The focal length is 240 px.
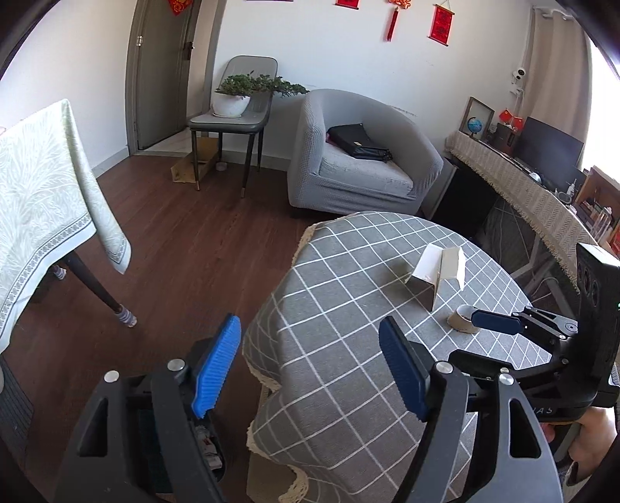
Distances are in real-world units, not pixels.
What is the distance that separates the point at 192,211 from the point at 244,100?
2.227ft

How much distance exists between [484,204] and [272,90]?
1.607 meters

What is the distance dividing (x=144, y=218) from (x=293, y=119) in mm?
1098

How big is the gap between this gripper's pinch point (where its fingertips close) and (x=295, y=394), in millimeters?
87

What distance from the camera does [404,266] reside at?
315 millimetres

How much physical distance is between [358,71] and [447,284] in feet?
4.861

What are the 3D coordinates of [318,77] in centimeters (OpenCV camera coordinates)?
(6.6, -113.9, 120.2)

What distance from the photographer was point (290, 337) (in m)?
0.208

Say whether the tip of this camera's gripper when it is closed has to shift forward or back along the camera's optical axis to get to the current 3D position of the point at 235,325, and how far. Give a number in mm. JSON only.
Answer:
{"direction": "back", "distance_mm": 21}

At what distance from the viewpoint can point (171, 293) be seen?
2.539 feet

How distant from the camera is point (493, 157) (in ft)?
3.086

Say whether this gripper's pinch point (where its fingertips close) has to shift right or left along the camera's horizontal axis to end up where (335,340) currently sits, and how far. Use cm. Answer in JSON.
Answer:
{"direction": "right", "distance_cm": 2.6}

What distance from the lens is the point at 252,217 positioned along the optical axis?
1194 millimetres

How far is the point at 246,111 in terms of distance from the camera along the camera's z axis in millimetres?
1226

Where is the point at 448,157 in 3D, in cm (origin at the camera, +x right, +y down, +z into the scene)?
(101.5, -71.9, 140.0)

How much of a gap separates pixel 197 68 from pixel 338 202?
7.617 ft

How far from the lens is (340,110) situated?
1219 millimetres

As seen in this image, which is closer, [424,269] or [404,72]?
[424,269]

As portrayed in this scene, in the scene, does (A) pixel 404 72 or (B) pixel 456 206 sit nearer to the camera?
(A) pixel 404 72

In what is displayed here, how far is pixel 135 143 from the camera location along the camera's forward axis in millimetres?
1583

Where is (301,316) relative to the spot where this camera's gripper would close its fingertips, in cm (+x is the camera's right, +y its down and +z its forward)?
(-0.7, 2.3, 9.6)

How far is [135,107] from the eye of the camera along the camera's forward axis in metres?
1.363

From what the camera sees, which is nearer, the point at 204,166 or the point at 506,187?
the point at 506,187

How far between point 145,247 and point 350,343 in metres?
1.043

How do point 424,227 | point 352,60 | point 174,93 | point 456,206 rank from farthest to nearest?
point 174,93
point 456,206
point 352,60
point 424,227

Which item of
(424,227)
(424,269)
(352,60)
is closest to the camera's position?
(424,269)

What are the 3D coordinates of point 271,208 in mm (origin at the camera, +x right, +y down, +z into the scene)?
(-202, -265, 1284)
